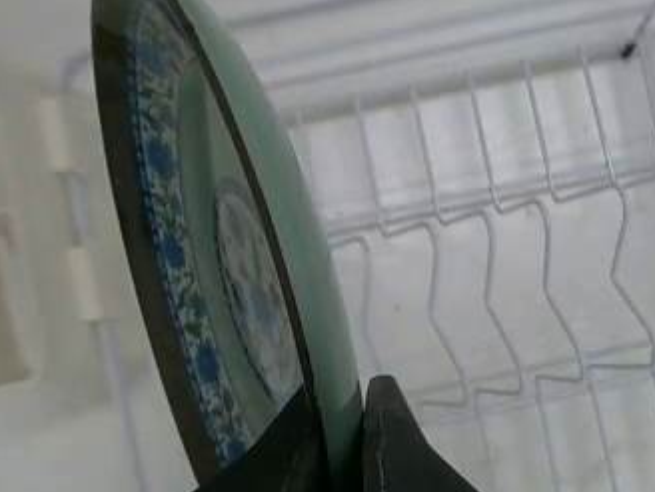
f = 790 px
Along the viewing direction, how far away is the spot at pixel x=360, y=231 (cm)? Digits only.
42.5

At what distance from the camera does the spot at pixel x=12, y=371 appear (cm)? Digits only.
31.2

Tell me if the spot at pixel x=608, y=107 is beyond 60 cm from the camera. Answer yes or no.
no

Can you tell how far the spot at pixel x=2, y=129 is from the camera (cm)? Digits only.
29.2

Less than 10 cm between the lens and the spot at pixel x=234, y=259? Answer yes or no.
no

